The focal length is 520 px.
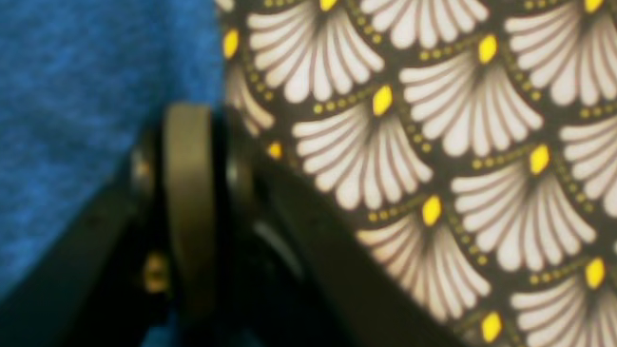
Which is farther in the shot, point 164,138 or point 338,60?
point 338,60

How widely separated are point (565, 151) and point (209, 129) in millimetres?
79

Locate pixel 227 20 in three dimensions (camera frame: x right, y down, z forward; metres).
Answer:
(-0.018, -0.034, 0.114)

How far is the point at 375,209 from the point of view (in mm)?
117

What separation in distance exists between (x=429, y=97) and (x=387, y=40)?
1.5 centimetres

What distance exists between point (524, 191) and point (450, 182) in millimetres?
16

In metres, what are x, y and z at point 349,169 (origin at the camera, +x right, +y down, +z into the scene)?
(0.008, -0.001, 0.117)

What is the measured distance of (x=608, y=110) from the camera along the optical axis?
12.9cm

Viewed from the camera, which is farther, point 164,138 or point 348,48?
point 348,48

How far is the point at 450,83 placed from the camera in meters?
0.12

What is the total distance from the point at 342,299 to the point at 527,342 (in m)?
0.07

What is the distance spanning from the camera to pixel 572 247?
4.93 inches

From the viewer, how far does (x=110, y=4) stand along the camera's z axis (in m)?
0.11

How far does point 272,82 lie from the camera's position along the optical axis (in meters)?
0.12

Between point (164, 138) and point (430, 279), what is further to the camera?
point (430, 279)

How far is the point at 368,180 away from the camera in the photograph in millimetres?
117

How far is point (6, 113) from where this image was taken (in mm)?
110

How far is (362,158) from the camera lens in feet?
0.39

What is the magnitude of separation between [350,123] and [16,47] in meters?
0.08

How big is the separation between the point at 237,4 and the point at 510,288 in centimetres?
8.6

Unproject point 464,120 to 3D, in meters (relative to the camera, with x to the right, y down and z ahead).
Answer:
(0.033, -0.012, 0.122)
